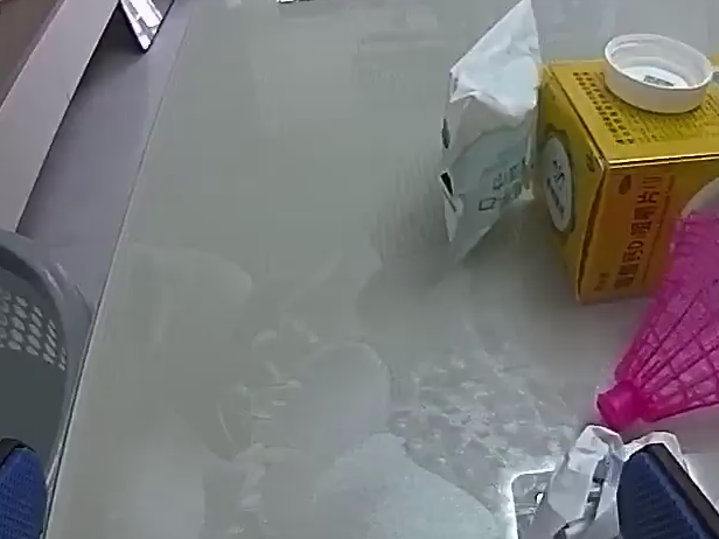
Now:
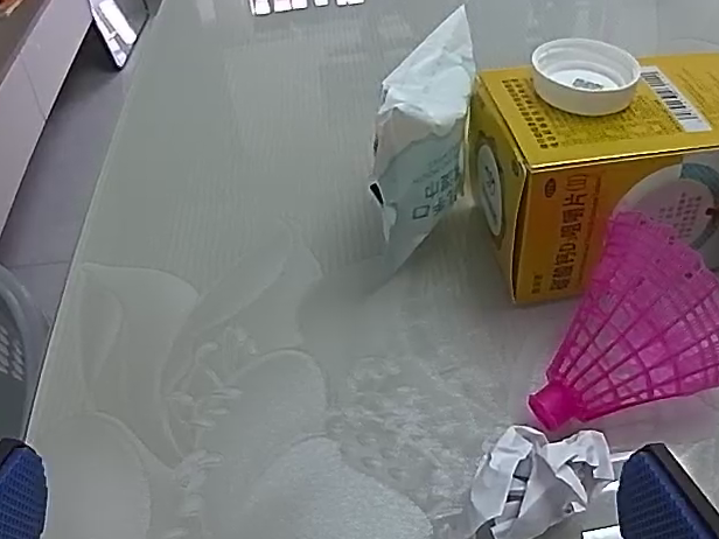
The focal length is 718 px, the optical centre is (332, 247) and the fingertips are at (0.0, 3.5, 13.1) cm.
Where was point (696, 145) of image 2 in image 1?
out of view
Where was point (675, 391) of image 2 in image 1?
out of view
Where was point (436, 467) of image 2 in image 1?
[502, 466]
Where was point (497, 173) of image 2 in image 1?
[568, 167]
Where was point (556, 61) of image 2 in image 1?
[628, 56]
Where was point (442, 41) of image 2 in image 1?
[511, 30]
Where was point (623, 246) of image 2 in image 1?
[695, 246]
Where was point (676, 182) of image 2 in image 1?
out of view
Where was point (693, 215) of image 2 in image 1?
out of view
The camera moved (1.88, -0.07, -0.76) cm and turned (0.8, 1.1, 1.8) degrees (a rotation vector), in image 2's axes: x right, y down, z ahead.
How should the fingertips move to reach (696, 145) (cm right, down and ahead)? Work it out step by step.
In image 1: out of view, so can't triangulate
Estimated depth ~ 22.8 cm
Right of the camera ~ 12.8 cm
Down from the camera ~ -3.6 cm
From the fingertips = (right, down, depth) - fingertips = (12.8, -3.6, 22.8) - (0.0, 3.5, 13.1) = (12.8, -7.1, 9.7) cm
Would closing now pinch that exact spot? no
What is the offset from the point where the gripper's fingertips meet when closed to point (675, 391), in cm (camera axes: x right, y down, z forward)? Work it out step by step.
In image 1: out of view, so can't triangulate
Estimated depth ~ 21.2 cm
Right of the camera ~ 11.2 cm
Down from the camera ~ 4.7 cm
From the fingertips = (right, down, depth) - fingertips = (11.2, 4.7, 21.2) - (0.0, 3.5, 13.1) = (11.2, 1.2, 8.1) cm
Would closing now pinch that exact spot? no
